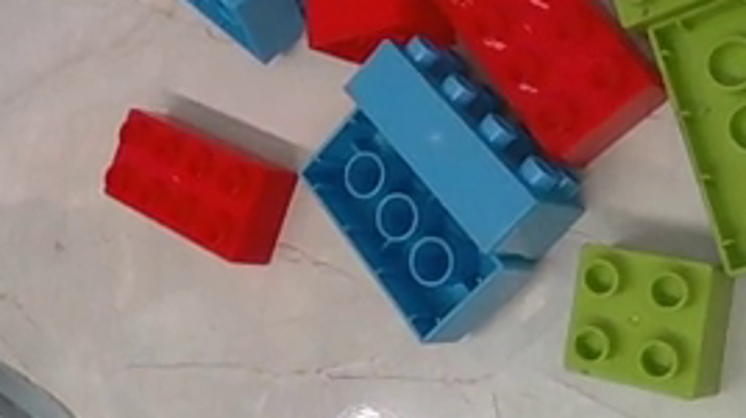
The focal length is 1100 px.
Moving the long blue brick seen at (443, 282) over to the small green brick seen at (647, 319) requires a horizontal shift in the frame to the right.
Toward the large blue brick seen at (510, 199), the lime green brick seen at (733, 59) must move in the image in this vertical direction: down.
Sliding the large blue brick seen at (510, 199) over to the small green brick seen at (647, 319) would move it in the image in this vertical direction: down.
Along the image's vertical axis, the lime green brick seen at (733, 59) is displaced from the long blue brick seen at (443, 282) in this direction: up.
Which way the large blue brick seen at (510, 199) moves to reach the small green brick seen at (647, 319), left or right in the image: right.
For the long blue brick seen at (443, 282) to get to the lime green brick seen at (733, 59), it must be dragged across the image to the right.
